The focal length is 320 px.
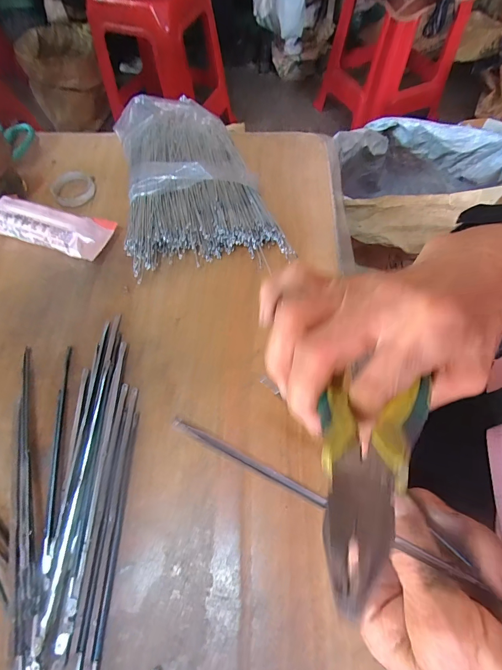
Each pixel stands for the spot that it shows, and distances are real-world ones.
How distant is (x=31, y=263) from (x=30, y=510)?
9.11 inches

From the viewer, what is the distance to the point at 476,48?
147.7cm

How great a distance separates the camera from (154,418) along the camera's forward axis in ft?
0.820

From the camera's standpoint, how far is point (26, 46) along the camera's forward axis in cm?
121.9

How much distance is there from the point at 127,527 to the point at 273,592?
0.106 meters

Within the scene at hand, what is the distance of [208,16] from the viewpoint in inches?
46.54

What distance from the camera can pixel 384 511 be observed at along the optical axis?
108 millimetres

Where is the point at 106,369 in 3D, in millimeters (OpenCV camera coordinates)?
(-121, 29, 266)

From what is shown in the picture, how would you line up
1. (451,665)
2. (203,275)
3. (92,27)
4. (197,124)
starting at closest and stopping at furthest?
(451,665)
(203,275)
(197,124)
(92,27)

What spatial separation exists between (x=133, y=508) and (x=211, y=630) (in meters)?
0.088

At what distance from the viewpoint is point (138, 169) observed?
0.337 meters

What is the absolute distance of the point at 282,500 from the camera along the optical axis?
0.740 feet

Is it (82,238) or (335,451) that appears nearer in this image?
(335,451)

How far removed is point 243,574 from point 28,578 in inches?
5.30

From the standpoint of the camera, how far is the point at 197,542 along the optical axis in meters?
0.215

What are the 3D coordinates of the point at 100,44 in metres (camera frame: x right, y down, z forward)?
(-0.494, -0.955, 1.045)

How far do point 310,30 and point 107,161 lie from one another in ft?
5.885

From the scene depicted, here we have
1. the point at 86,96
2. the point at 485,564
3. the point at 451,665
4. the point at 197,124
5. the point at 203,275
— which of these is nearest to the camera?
the point at 451,665

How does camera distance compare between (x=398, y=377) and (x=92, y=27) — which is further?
(x=92, y=27)

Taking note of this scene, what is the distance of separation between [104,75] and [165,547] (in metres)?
1.494

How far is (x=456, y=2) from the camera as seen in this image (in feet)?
3.575

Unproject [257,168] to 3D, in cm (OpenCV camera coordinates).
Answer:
(0.7, -19.0, 36.4)

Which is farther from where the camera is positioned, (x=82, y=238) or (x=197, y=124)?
(x=197, y=124)
